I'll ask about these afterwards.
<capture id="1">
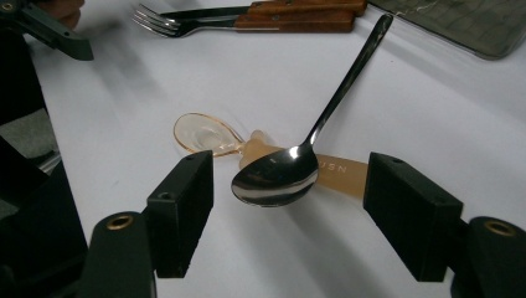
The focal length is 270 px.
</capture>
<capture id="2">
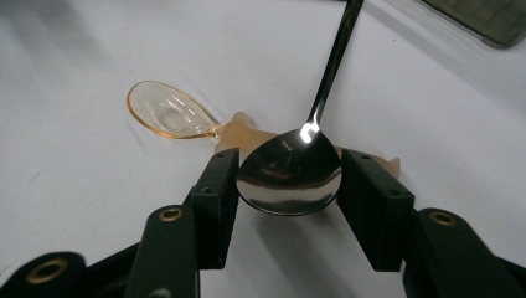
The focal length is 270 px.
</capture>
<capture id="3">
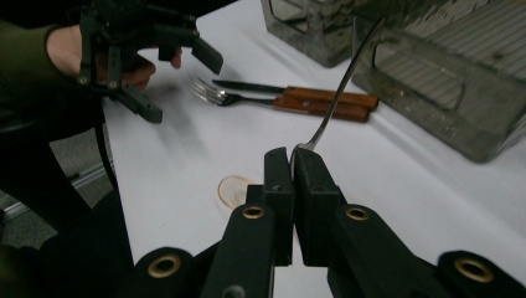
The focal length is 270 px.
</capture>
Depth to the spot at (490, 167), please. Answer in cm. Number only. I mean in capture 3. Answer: 20.1
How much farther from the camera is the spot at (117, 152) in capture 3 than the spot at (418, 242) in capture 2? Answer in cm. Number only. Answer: 24.6
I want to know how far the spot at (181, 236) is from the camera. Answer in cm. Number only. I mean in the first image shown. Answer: 6.9
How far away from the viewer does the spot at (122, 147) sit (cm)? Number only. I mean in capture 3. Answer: 31.0
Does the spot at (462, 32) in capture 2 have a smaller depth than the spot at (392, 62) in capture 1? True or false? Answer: True.
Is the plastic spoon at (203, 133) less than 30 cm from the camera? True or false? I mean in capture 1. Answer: True.
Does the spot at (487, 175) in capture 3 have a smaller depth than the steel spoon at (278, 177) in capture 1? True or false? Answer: False.
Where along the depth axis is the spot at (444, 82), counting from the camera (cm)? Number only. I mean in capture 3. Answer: 26.2
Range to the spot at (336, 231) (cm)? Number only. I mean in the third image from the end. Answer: 13.8
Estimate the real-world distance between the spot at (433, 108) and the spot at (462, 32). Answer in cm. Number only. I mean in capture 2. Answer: 5.8
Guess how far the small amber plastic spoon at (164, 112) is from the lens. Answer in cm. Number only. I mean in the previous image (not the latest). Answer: 14.6
